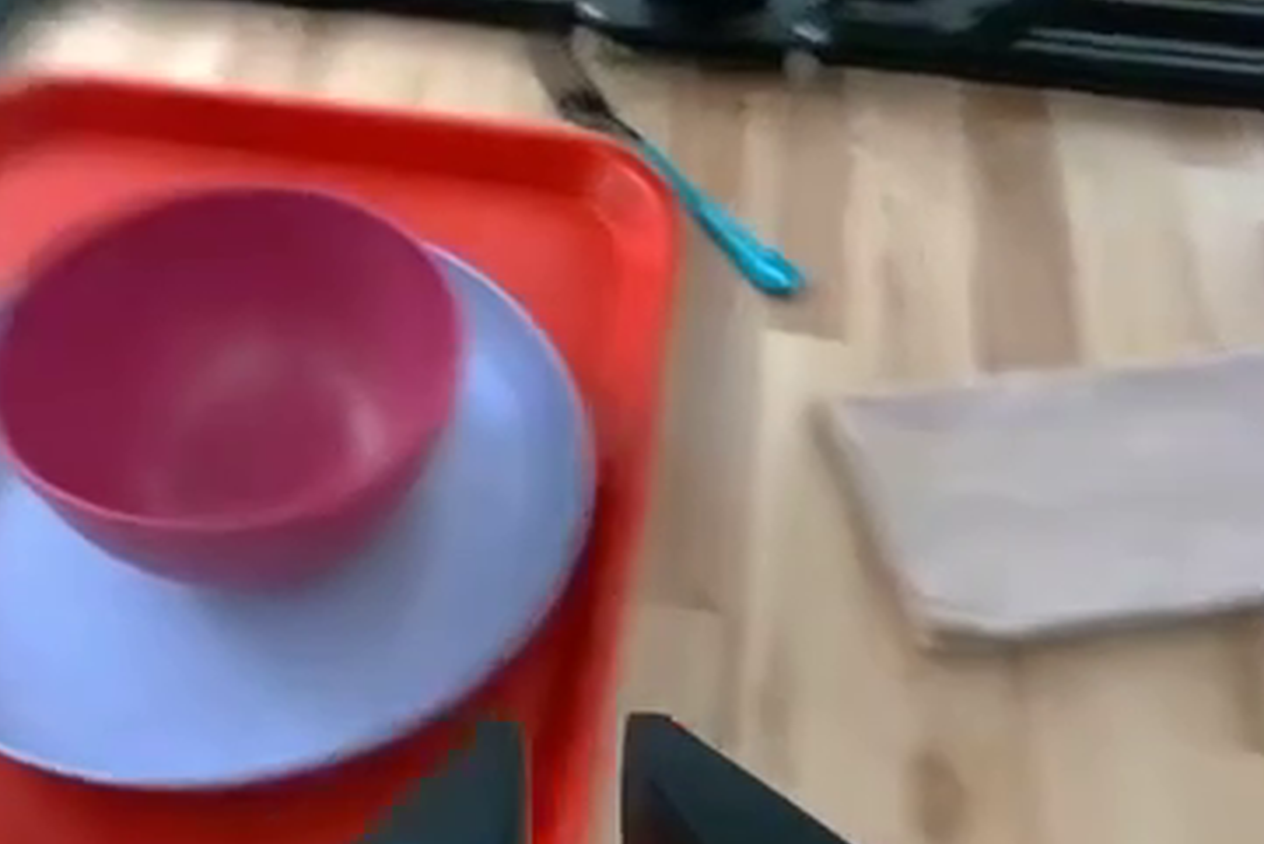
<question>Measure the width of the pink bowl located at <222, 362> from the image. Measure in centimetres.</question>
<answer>14.0 cm, roughly.</answer>
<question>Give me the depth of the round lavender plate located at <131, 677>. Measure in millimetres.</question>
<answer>I'd say 371 mm.</answer>
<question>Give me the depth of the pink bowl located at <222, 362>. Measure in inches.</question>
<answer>It's roughly 16.2 in from the lens.</answer>
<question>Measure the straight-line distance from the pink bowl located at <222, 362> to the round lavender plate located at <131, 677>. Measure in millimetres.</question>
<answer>Roughly 119 mm.</answer>
